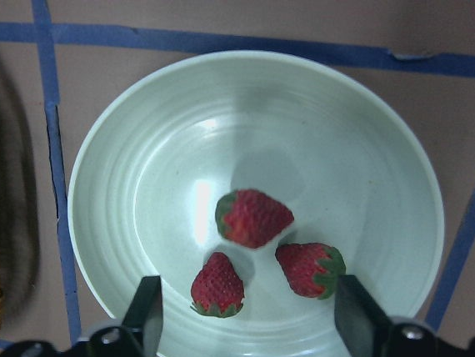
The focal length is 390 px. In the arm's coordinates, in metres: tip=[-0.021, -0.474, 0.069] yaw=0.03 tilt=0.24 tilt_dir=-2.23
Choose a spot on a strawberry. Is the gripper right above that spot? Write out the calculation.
Strawberry: at (250, 217)
Spot straight below the gripper: (258, 238)
Gap right in the image ~ -0.004 m
Gap up in the image ~ 0.012 m
Image right, in the arm's axes = (cos(yaw), sin(yaw)) = (cos(0.03), sin(0.03)) = (1.000, 0.030)
Image up, in the arm's axes = (-sin(yaw), cos(yaw)) = (-0.030, 1.000)
Move = gap right * image right + gap up * image up = -0.004 * (1.000, 0.030) + 0.012 * (-0.030, 1.000) = (-0.004, 0.012) m
Target = tip + move = (-0.021, -0.474) + (-0.004, 0.012) = (-0.025, -0.462) m
Distance to move = sqrt((-0.004)**2 + 0.012**2) = 0.013 m
Lined up (within 0.02 m)? 0.013 < 0.02, so yes
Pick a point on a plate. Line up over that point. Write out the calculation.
Plate: at (215, 124)
Spot straight below the gripper: (258, 238)
Gap right in the image ~ -0.024 m
Gap up in the image ~ 0.055 m
Image right, in the arm's axes = (cos(yaw), sin(yaw)) = (cos(0.03), sin(0.03)) = (1.000, 0.030)
Image up, in the arm's axes = (-sin(yaw), cos(yaw)) = (-0.030, 1.000)
Move = gap right * image right + gap up * image up = -0.024 * (1.000, 0.030) + 0.055 * (-0.030, 1.000) = (-0.026, 0.054) m
Target = tip + move = (-0.021, -0.474) + (-0.026, 0.054) = (-0.047, -0.420) m
Distance to move = sqrt((-0.026)**2 + 0.054**2) = 0.060 m
Lined up before the move (within 0.02 m)? 0.060 >= 0.02, so no
